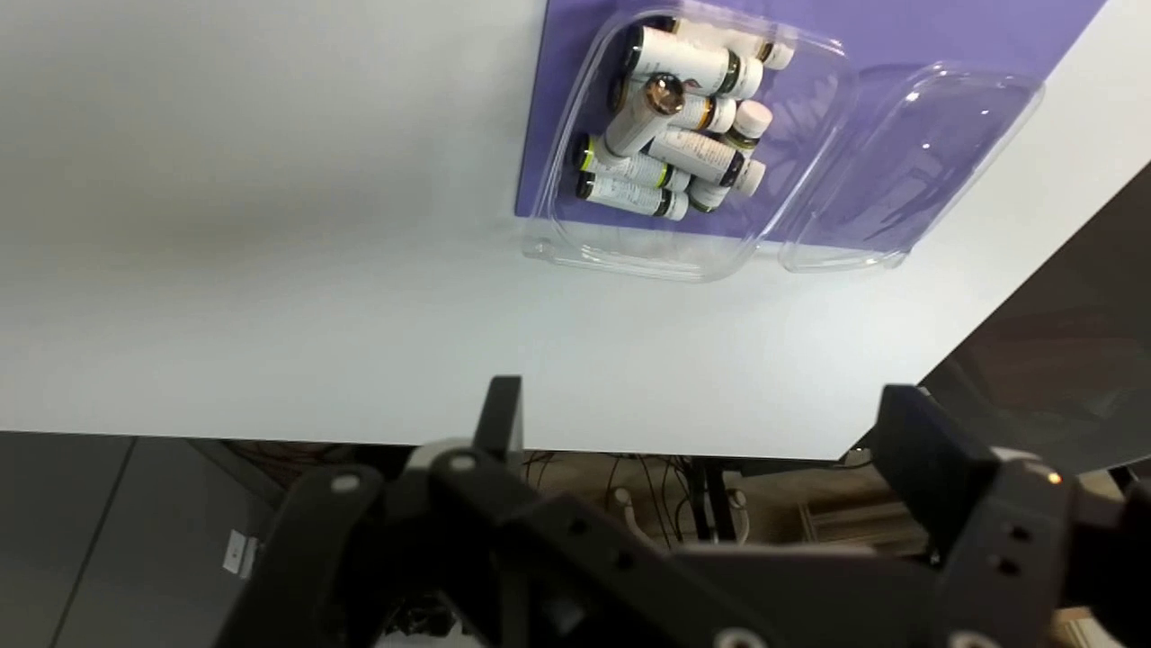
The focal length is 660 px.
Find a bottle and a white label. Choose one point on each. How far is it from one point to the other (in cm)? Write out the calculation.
Bottle: at (605, 190), depth ≈ 43.9 cm
White label: at (669, 55), depth ≈ 34.9 cm
Gap across the image ≈ 6.1 cm
Depth gap = 43.9 − 34.9 = 9.0 cm
Total distance = √(gap across the image² + depth gap²) = √(6.1² + 9.0²) = 10.9 cm
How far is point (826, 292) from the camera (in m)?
0.59
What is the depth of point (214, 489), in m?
2.16
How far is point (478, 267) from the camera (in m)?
0.53
